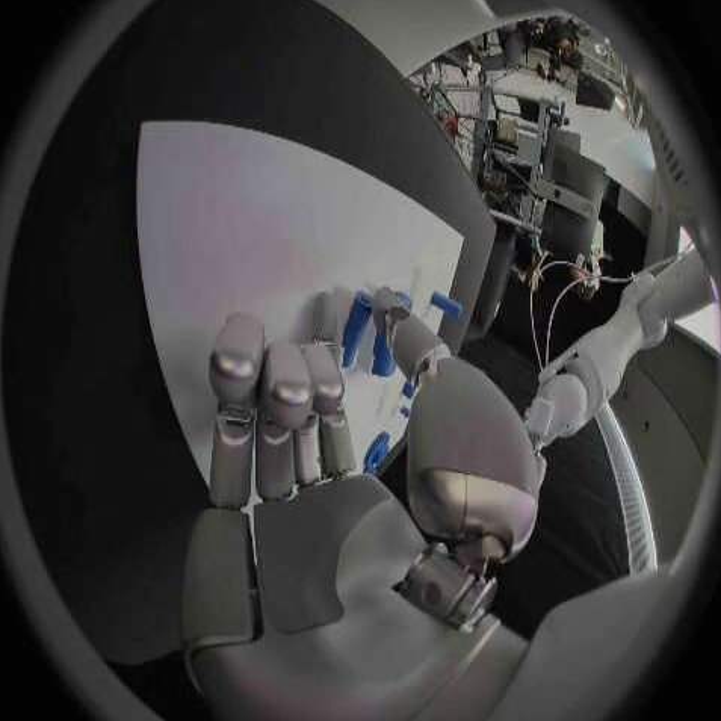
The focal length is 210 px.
Input: Tell me how far into the scene the spot at (x=431, y=319) sits, measured from the camera.
Output: ~303 mm
Input: What's farther from the viewpoint: the spot at (x=501, y=331) or the spot at (x=293, y=216)?
Output: the spot at (x=501, y=331)
Input: Can you measure the spot at (x=293, y=216) to the spot at (x=286, y=253)?
Output: ~17 mm
Input: When you look at this photo, can you tell me which of the two, the spot at (x=248, y=241) or the spot at (x=423, y=179), is positioned farther away from the camera that took it?
Output: the spot at (x=423, y=179)
Input: Need the camera-distance difference: the spot at (x=342, y=312) minus the spot at (x=286, y=253).
Output: ~50 mm
